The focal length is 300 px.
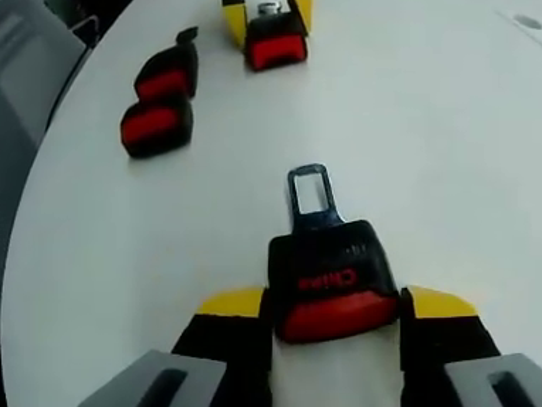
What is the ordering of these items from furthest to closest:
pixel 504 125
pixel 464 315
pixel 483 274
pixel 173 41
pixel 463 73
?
pixel 173 41
pixel 463 73
pixel 504 125
pixel 483 274
pixel 464 315

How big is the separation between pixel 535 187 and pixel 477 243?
0.059 metres

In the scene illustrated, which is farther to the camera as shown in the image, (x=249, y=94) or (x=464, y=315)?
(x=249, y=94)

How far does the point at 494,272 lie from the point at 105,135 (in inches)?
12.29

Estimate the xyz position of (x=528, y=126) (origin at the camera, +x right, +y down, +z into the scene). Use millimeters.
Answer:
(178, -48, 147)

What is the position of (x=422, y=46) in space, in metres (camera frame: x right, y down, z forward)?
(0.133, -0.141, 0.218)

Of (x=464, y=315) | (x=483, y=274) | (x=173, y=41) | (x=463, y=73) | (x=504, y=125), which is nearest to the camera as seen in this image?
(x=464, y=315)

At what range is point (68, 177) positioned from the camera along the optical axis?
23.1 centimetres

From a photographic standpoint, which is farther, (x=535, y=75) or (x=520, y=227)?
(x=535, y=75)

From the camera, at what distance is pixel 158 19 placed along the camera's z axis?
1.346 ft

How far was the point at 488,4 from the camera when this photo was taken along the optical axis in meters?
0.247

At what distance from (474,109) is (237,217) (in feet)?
0.574

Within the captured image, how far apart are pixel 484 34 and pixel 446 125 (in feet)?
0.535

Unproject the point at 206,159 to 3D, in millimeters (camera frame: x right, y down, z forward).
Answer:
(-44, -28, 198)

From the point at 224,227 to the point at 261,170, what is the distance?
4.2 cm

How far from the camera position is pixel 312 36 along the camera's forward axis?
25.9cm

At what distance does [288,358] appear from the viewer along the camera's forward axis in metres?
0.123

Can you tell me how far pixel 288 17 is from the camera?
23.4cm

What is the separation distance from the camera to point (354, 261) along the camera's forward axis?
0.114 m

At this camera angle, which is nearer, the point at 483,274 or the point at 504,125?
the point at 483,274

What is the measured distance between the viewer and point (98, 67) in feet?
1.174

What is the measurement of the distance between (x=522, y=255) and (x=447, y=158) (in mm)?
74

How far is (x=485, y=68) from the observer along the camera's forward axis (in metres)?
0.186
